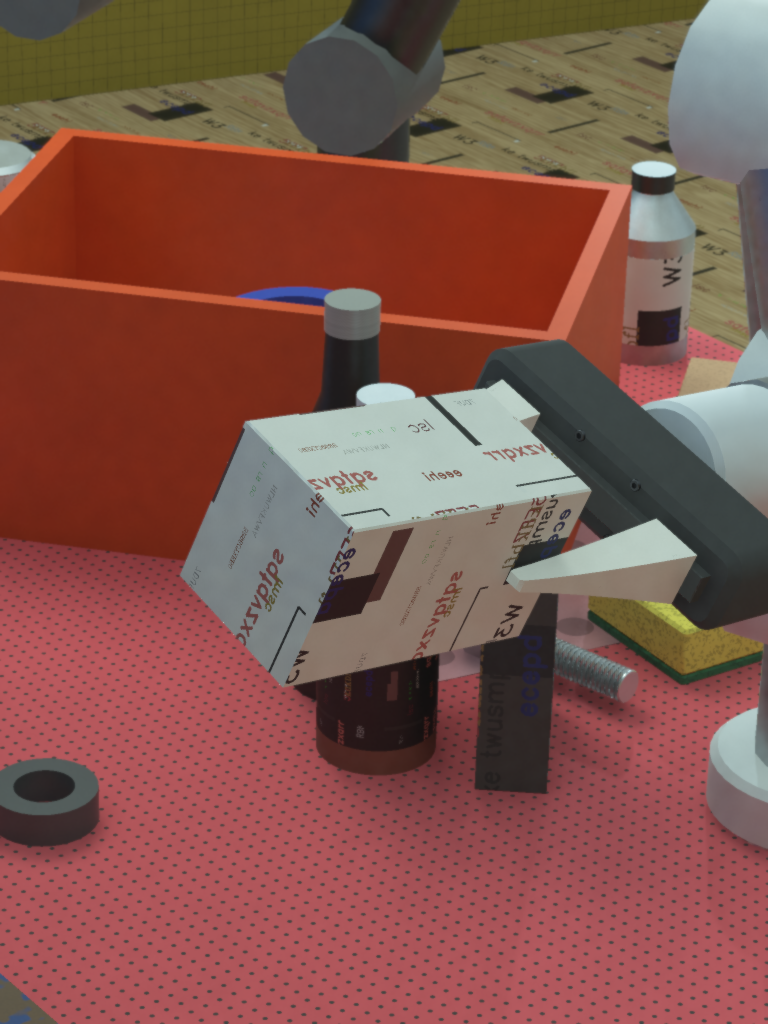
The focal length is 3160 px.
> Give the depth of the box seen at (x=380, y=532) relative to the camera.
a) 0.78 metres
b) 1.14 metres
b) 1.14 metres
> What is the distance between the camera and pixel (x=30, y=799)?
a) 2.66 metres
b) 1.66 metres
b) 1.66 metres
> Let me know the depth of the bottle seen at (x=657, y=269).
a) 6.50 metres
b) 3.74 metres
c) 2.15 metres
d) 11.29 metres
c) 2.15 metres
> the camera and pixel (x=221, y=318) less than 4 metres apart?
a) Yes
b) No
a) Yes
> Tell me how far it is between the box seen at (x=380, y=532) and pixel (x=30, y=799).
a) 0.80 metres
b) 1.13 metres
c) 0.56 metres
d) 0.40 metres
c) 0.56 metres
> Is the gap between the camera and pixel (x=385, y=798) smaller than 0.7 metres?
a) No
b) Yes
a) No
